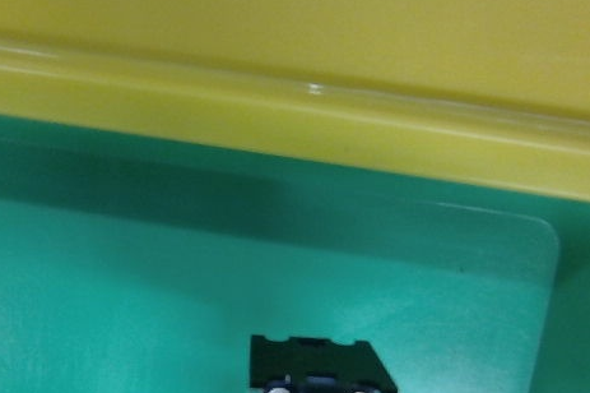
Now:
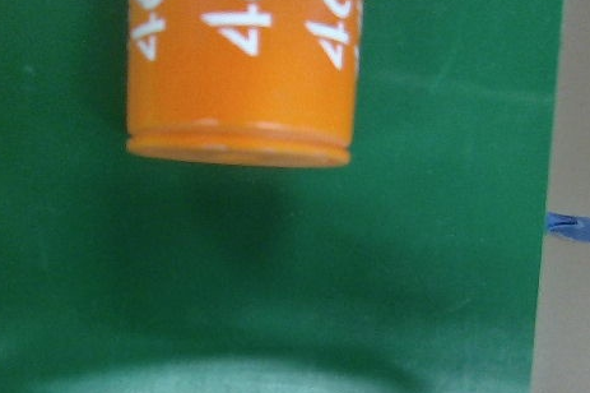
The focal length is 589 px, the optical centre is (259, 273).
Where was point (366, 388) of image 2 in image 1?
out of view
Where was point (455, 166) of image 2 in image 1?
out of view
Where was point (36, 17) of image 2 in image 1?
out of view
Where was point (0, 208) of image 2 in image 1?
out of view
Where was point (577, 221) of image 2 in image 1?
out of view
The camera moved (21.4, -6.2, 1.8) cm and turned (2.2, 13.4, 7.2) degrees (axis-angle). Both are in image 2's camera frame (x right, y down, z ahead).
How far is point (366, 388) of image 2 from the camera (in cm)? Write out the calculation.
In image 1: out of view, so can't triangulate
Estimated depth ≈ 15.6 cm
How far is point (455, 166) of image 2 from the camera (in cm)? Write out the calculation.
In image 1: out of view, so can't triangulate
Estimated depth ≈ 15.3 cm
